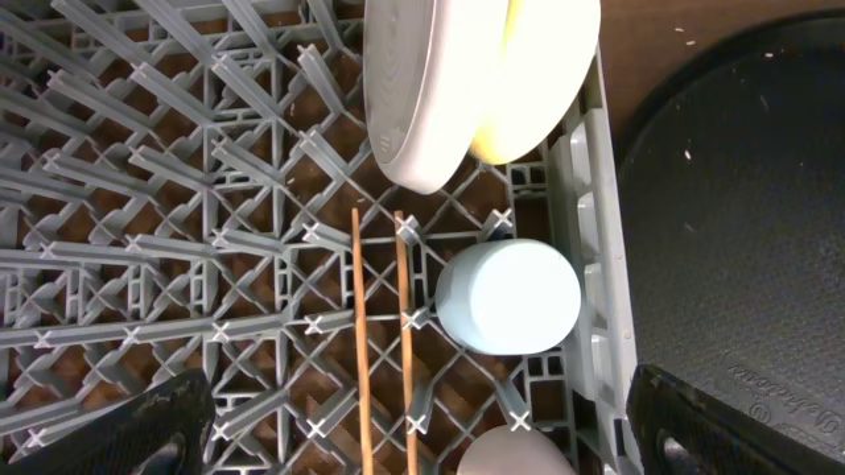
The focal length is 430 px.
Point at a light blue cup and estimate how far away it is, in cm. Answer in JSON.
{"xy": [508, 289], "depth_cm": 21.5}
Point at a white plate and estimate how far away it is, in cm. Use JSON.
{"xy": [432, 38], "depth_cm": 16.8}
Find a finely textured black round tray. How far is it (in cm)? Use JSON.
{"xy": [732, 170], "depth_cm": 31.3}
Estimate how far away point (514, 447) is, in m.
0.267
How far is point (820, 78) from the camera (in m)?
0.315
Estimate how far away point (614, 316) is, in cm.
21.8
